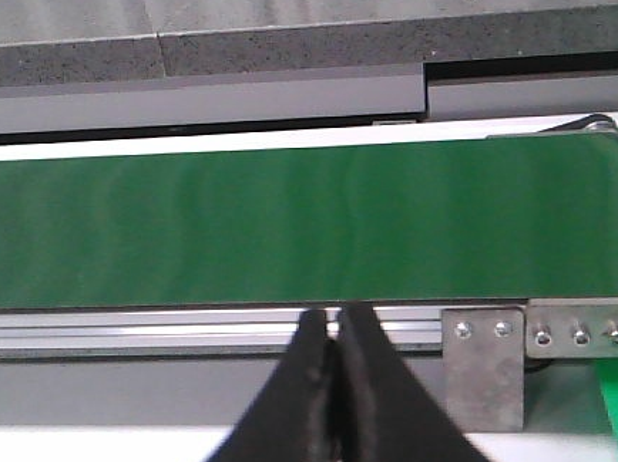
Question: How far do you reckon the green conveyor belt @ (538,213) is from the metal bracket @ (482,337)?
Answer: 7.9 centimetres

